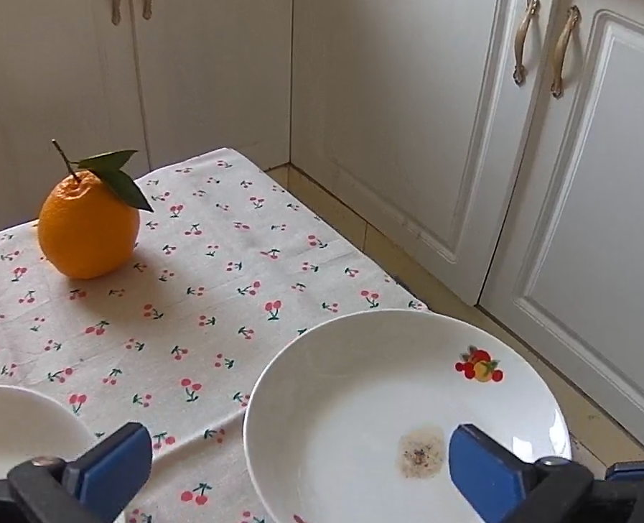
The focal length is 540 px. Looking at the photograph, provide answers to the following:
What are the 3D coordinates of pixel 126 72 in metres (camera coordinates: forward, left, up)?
(0.995, 0.394, 0.392)

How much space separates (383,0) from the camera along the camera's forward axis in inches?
36.24

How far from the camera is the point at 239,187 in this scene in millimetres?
512

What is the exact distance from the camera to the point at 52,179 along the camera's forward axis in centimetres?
101.7

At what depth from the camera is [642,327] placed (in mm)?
735

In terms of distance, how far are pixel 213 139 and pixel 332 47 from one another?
1.158ft

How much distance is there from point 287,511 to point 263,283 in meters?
0.19

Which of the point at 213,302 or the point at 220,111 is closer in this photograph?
the point at 213,302

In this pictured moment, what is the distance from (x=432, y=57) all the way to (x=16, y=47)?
0.75 m

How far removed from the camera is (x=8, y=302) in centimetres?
37.1

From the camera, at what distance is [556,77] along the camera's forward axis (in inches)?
27.71

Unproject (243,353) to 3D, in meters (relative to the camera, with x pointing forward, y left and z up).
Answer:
(0.354, 0.053, -0.062)

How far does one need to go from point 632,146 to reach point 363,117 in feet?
1.93

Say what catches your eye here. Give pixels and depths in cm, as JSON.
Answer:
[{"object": "stained plate", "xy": [380, 431], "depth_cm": 30.7}, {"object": "cherry-print counter", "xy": [177, 338], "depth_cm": 36.0}]

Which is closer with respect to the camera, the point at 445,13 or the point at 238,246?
the point at 238,246

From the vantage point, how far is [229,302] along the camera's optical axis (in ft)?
1.28

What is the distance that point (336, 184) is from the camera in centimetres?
128.7

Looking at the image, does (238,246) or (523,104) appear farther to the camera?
(523,104)
